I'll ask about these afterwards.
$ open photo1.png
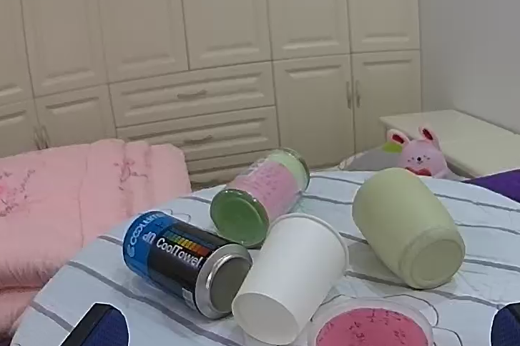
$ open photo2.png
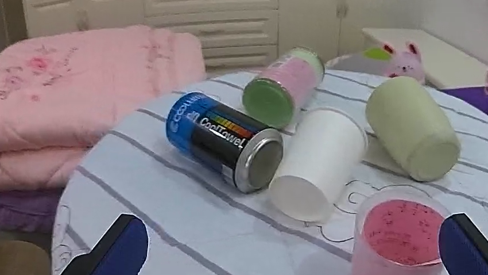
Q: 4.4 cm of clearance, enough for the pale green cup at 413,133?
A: no
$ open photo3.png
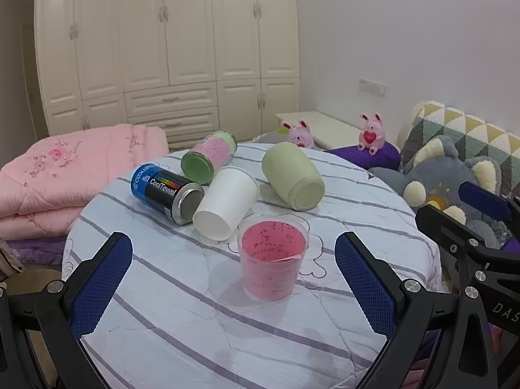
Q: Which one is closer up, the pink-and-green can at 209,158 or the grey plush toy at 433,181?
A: the pink-and-green can
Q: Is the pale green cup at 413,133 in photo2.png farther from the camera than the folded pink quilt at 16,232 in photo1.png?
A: no
